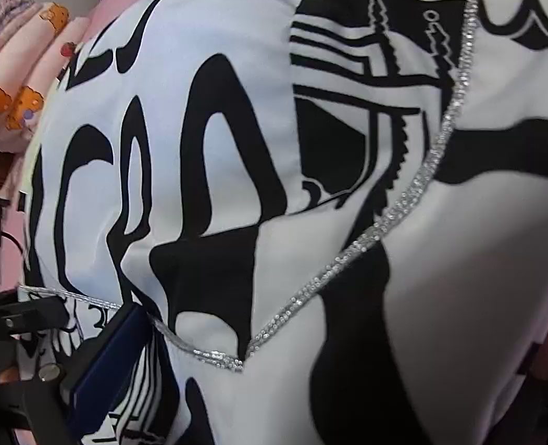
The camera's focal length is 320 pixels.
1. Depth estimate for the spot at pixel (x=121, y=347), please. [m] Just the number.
0.086
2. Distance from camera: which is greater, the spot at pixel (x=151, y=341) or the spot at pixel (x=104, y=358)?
spot at pixel (x=151, y=341)
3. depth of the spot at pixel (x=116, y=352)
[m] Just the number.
0.084
